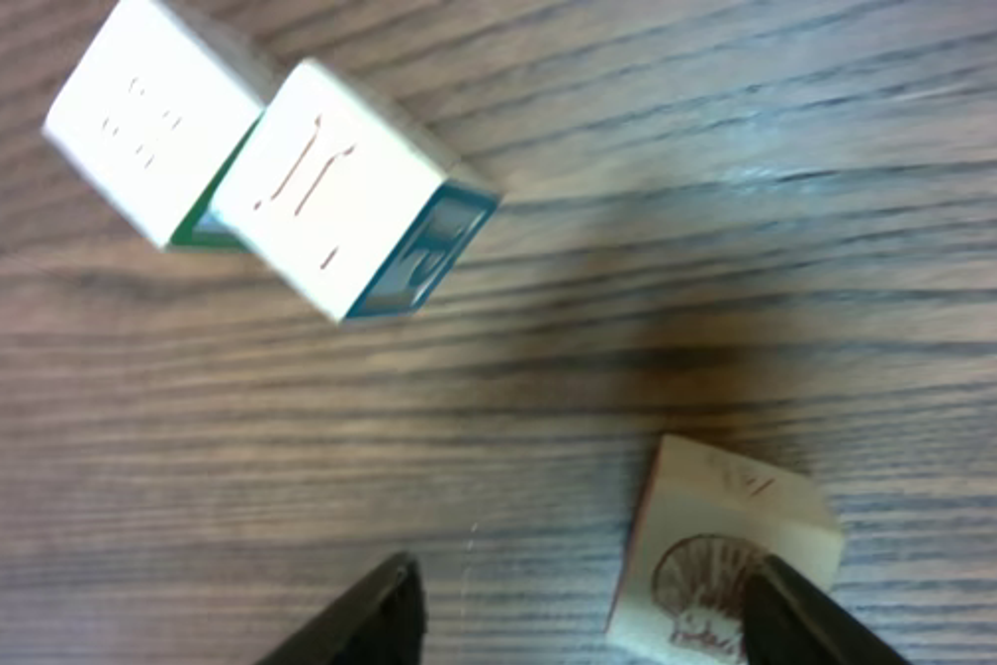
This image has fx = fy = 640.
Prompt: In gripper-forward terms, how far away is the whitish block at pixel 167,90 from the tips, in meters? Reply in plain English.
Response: The remaining forward travel before the fingers are even with the whitish block at pixel 167,90 is 0.041 m.

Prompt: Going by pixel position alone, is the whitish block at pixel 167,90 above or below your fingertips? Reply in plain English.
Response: The whitish block at pixel 167,90 appears above the fingertips in the shot.

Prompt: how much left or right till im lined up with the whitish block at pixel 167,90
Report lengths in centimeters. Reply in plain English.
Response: To line the gripper up with the whitish block at pixel 167,90, it needs to move 6.8 cm to the left.

